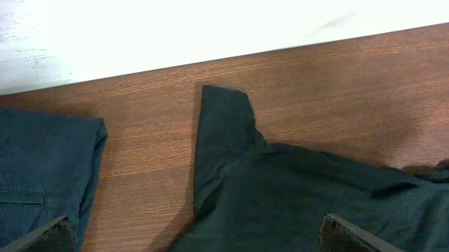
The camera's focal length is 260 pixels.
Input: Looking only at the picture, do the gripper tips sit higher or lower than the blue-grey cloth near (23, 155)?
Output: Lower
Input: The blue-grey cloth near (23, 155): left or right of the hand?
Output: Left
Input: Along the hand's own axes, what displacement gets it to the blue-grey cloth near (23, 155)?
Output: Left 220 millimetres, then down 86 millimetres, then forward 204 millimetres
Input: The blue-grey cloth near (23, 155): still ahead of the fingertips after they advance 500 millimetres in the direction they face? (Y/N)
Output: N
